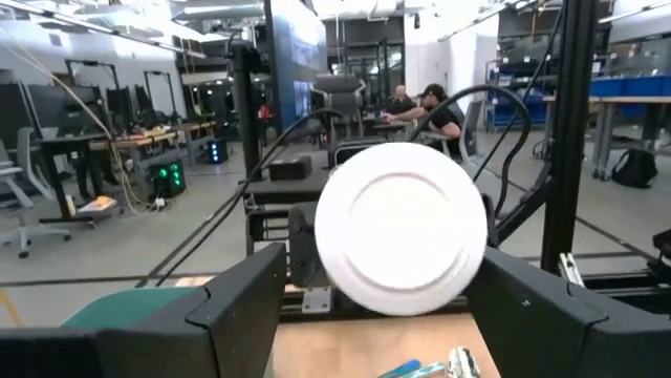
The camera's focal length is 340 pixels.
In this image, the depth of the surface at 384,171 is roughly 0.3 ft.
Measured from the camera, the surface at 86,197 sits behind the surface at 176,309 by 12.7 ft.
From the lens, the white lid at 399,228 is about 0.3 ft away.
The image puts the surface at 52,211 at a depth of 11.8 ft.
